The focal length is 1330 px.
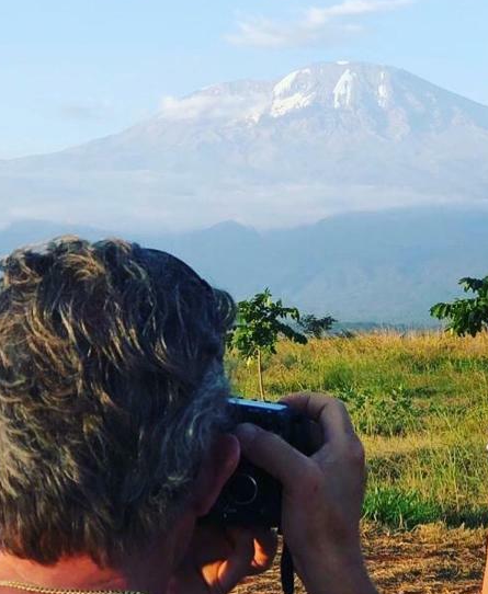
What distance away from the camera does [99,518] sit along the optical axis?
1.31m

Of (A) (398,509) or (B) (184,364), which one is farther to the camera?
(A) (398,509)

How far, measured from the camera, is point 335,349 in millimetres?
21425

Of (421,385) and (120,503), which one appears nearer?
(120,503)

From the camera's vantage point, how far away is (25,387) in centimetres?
130

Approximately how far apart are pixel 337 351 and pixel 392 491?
40.0 ft

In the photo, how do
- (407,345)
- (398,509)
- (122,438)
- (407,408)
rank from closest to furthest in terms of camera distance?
(122,438) → (398,509) → (407,408) → (407,345)

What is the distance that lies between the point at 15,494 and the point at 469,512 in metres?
7.32

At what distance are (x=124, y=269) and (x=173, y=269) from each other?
6 cm

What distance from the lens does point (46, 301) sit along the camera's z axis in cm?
132

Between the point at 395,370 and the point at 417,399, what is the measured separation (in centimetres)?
334

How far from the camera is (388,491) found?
8.83 meters

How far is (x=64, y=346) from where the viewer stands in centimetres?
128

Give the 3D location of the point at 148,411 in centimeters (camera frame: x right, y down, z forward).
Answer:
(-9, 11, 131)

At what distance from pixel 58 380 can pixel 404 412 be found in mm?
12117

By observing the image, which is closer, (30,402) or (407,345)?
(30,402)

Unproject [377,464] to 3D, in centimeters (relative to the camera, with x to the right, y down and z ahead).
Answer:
(102, 127, 1008)

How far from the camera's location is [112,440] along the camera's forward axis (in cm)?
129

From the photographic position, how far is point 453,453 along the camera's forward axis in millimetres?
10185

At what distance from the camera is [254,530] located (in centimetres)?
151

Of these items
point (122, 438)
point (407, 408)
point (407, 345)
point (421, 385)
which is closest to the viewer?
point (122, 438)

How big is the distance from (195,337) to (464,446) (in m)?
9.57

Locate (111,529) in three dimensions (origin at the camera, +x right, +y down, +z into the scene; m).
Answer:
(-0.13, 0.23, 1.32)
